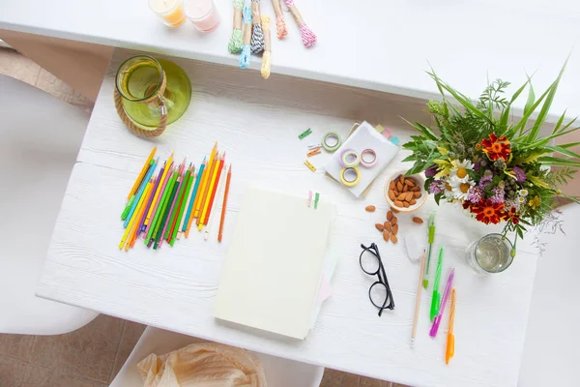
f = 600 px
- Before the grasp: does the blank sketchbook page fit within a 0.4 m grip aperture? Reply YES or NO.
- YES
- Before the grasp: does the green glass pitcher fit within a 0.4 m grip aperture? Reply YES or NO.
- YES
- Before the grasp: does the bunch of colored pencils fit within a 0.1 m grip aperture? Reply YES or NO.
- NO
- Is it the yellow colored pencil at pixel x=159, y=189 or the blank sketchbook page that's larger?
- the blank sketchbook page
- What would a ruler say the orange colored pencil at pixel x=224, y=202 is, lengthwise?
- approx. 0.16 m
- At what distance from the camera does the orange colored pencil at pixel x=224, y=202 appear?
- approx. 1.24 m
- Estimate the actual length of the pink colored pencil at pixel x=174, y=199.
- approx. 0.19 m
